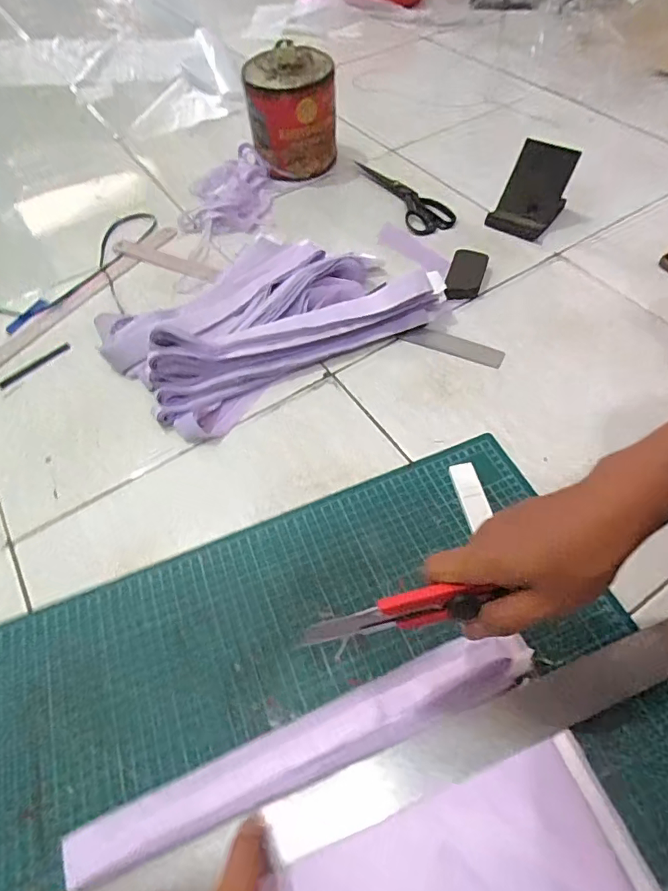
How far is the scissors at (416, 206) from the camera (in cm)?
82.5
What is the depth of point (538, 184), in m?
0.705
